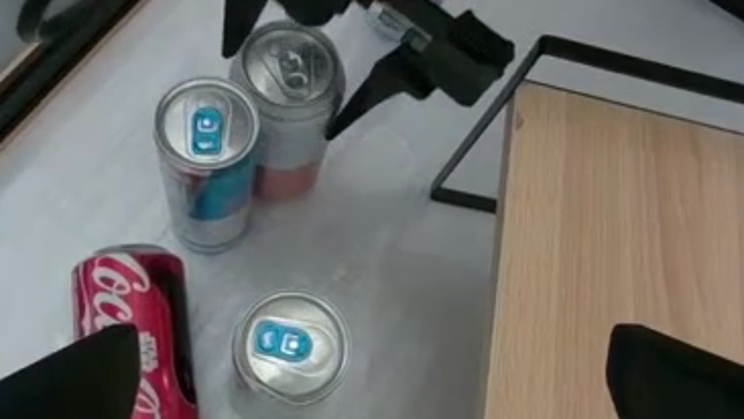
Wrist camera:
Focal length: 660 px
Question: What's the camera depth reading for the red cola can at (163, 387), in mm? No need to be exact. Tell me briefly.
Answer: 347 mm or so.

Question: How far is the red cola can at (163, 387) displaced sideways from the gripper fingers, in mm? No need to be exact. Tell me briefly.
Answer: 86 mm left or so.

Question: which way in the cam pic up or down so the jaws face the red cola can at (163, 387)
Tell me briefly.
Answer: Down, as the camera sees it.

